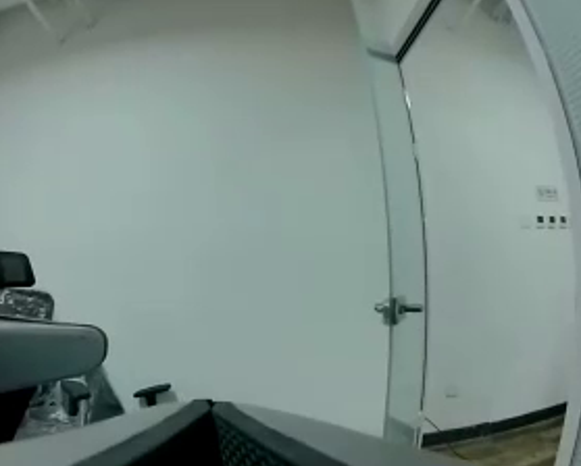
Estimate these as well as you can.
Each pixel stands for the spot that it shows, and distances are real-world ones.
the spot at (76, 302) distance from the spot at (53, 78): 154 centimeters.
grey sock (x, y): No grey sock visible.
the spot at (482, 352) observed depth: 148 centimeters.
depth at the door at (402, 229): 162 centimeters.
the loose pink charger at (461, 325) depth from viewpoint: Loose pink charger not found.
